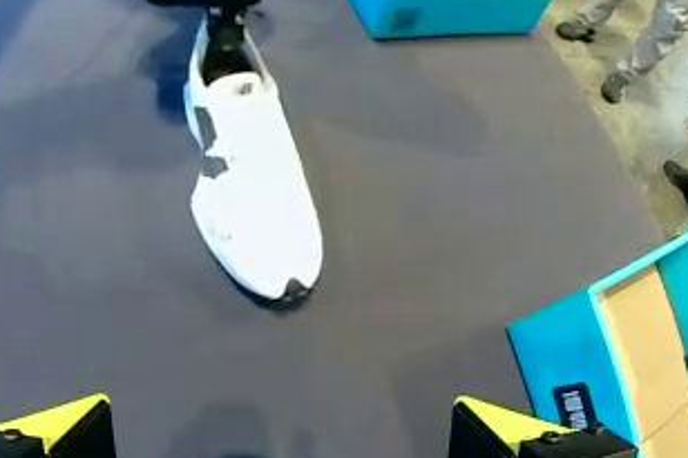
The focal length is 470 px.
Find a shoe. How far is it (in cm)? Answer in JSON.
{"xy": [255, 166], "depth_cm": 40.6}
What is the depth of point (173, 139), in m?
0.507
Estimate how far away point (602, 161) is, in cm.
57.0
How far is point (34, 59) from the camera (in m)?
0.537
